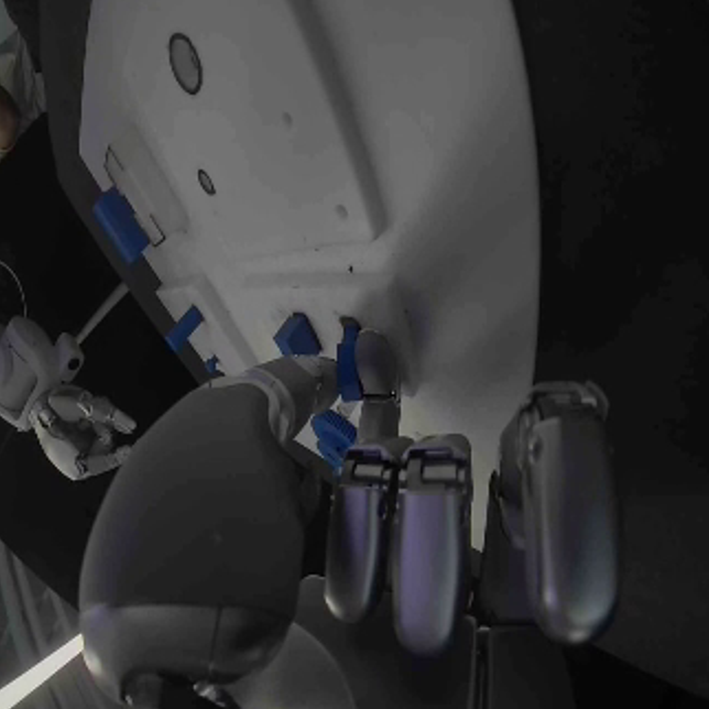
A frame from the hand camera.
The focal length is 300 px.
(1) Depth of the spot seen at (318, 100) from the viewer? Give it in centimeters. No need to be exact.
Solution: about 8 centimetres
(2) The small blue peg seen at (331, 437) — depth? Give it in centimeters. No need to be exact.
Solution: about 24 centimetres
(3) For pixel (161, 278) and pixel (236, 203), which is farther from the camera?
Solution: pixel (161, 278)
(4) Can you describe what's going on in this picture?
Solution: A grey robotic hand reaches over a pale table or board, with its thumb and a finger brought together around a small blue piece. Several other blue pieces lie nearby, and another robotic hand is visible off to the left. The scene is dimly lit, with dark areas around the pale surface.
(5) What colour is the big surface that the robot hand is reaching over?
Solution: White, looking grey in the dim light
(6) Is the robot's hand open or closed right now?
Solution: Partly closed, with thumb and a finger pinching
